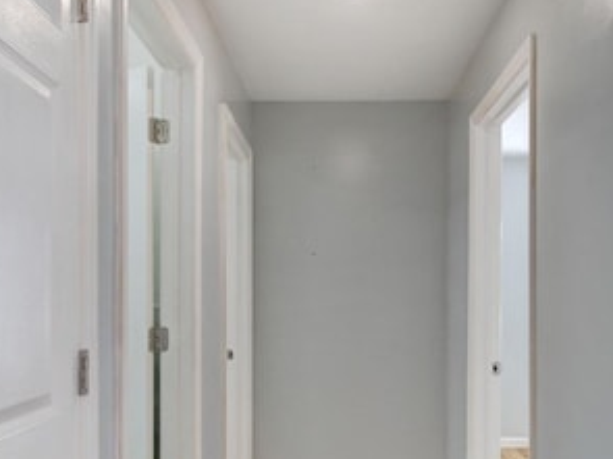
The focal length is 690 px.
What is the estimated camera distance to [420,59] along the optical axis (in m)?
3.50

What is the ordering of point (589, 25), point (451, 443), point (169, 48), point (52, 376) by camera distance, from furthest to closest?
1. point (451, 443)
2. point (169, 48)
3. point (589, 25)
4. point (52, 376)

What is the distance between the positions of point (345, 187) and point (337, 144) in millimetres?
263

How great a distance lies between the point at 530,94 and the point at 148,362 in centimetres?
159

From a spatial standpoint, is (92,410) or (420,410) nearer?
(92,410)

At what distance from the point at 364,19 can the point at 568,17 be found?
1.15 meters

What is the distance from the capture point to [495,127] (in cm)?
327

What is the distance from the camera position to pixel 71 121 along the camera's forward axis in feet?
4.51

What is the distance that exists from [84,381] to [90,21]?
73 cm

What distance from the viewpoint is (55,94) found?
1.32 metres

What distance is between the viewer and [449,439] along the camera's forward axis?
12.6 feet

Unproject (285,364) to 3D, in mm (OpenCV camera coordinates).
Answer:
(-121, 816, 4066)

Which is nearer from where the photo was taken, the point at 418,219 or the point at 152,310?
the point at 152,310

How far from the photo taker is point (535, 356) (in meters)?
2.17

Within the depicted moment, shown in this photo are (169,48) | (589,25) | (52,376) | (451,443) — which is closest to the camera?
(52,376)

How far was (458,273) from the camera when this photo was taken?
12.2 ft

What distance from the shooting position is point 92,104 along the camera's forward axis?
4.81 feet

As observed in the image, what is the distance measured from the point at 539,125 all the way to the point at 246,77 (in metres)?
1.97

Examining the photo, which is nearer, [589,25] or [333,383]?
[589,25]

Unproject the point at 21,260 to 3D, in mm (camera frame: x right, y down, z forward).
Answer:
(-464, 55, 1143)

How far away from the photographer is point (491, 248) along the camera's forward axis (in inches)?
128

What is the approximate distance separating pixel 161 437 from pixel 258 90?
88.8 inches

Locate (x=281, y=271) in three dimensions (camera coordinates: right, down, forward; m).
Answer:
(-0.15, 0.26, 4.14)
